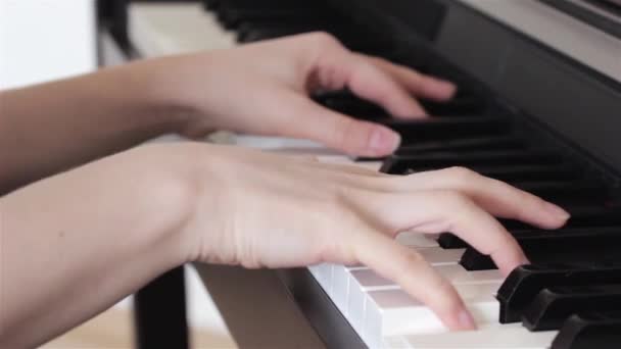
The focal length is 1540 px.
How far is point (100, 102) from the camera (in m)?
0.822
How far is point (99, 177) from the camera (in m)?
0.649
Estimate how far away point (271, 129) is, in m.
0.808
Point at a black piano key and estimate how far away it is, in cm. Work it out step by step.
Location: (466, 160)
Edges: (382, 164), (558, 156)
Size in pixels = sqrt((558 - 382)^2 + (164 - 156)^2) = 176 px
Physical size ≈ 8.5 cm
Depth = focal length * physical size / size in pixels = 1540 * 8.5 / 176 = 74.4 cm
